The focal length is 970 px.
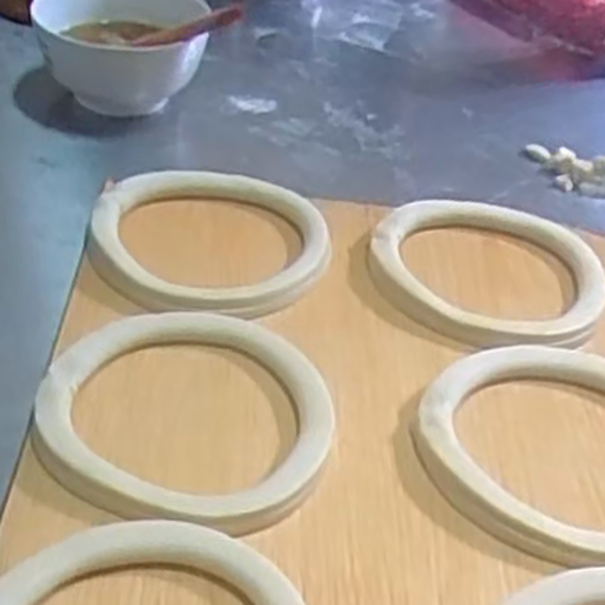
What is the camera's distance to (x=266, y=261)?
0.741m

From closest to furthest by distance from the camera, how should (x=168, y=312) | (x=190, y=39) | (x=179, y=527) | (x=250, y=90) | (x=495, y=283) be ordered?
(x=179, y=527) < (x=168, y=312) < (x=495, y=283) < (x=190, y=39) < (x=250, y=90)

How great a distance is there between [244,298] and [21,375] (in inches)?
5.95

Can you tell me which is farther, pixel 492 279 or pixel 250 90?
pixel 250 90

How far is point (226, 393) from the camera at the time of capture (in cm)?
57.7

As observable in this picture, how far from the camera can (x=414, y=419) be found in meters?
0.569

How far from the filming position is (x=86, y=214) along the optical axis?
72.6 centimetres

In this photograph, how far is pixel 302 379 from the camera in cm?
58.2

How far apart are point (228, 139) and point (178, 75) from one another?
2.68 inches

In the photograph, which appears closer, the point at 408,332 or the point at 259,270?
the point at 408,332

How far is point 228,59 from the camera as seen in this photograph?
953 mm

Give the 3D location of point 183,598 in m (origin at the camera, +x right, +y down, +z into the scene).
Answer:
(-0.057, 0.141, 0.457)

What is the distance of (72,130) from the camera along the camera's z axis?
83.5 centimetres

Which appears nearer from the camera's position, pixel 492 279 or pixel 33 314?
pixel 33 314

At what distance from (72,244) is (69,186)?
7.4 cm

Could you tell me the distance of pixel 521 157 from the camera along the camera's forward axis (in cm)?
86.5

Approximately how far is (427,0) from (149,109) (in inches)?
18.12

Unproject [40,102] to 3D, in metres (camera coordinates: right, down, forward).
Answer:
(-0.235, -0.179, 0.858)

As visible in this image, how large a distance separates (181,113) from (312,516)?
1.494 ft

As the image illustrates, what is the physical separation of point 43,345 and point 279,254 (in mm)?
207

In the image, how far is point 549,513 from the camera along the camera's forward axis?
20.69 inches

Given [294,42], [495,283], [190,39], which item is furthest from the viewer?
[294,42]

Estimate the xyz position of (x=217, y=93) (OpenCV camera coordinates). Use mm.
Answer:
(-80, -194, 900)
